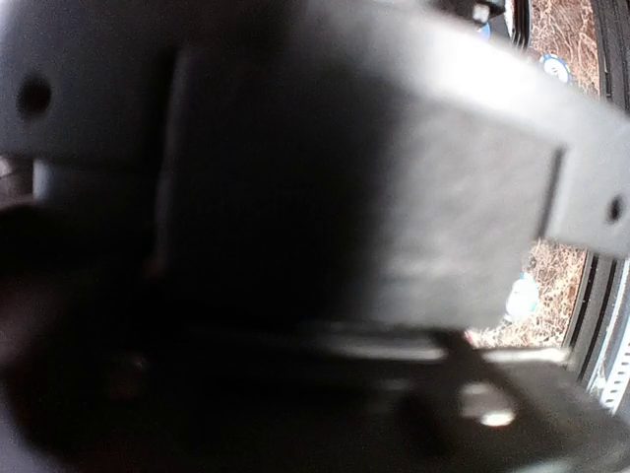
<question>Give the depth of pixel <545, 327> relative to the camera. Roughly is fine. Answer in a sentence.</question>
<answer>Pixel <545, 327> lies at roughly 245 millimetres from the camera.</answer>
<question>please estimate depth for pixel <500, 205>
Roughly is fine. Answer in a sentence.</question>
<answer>By my estimate, pixel <500, 205> is 37 millimetres from the camera.</answer>
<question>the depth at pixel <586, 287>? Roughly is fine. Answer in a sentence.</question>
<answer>The scene depth at pixel <586, 287> is 239 millimetres.</answer>
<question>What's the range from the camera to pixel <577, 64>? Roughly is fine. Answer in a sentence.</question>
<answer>Pixel <577, 64> has a depth from the camera of 230 millimetres.</answer>
